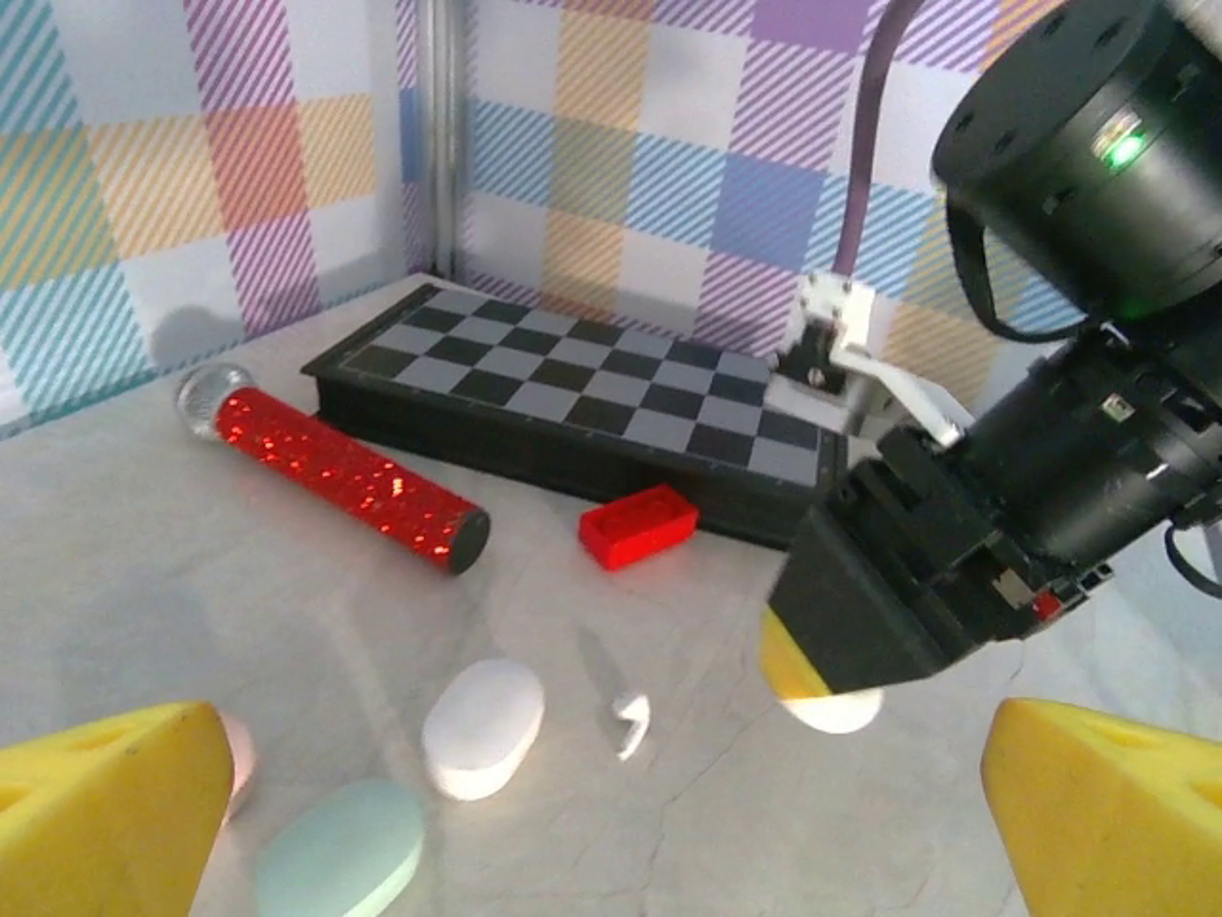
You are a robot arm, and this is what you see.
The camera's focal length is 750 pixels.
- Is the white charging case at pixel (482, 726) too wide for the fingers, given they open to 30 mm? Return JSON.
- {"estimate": true}
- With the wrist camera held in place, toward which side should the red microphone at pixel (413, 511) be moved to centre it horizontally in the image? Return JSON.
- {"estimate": "right"}
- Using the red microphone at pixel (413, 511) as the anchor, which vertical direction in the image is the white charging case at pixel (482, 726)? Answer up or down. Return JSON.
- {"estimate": "down"}
